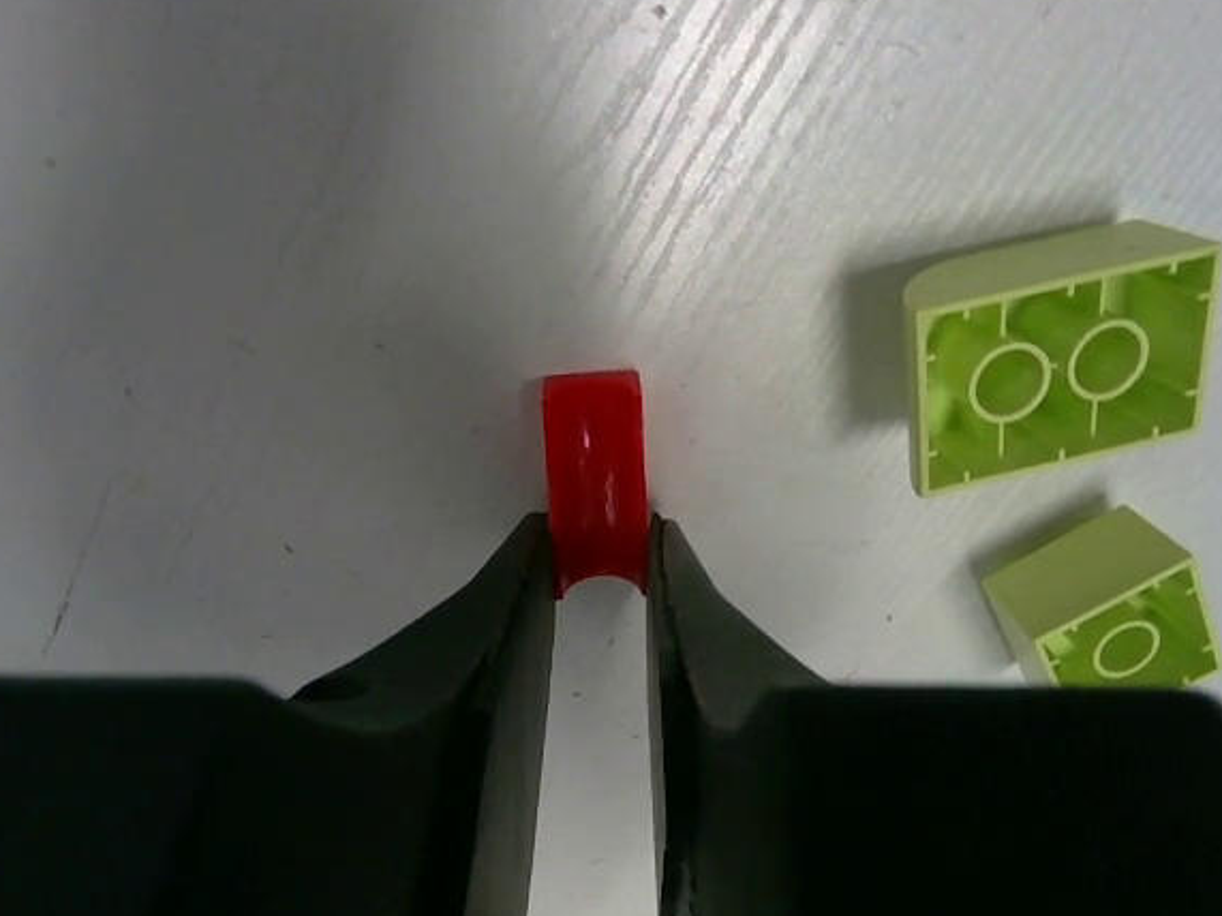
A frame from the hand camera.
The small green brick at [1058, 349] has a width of 4.8 centimeters.
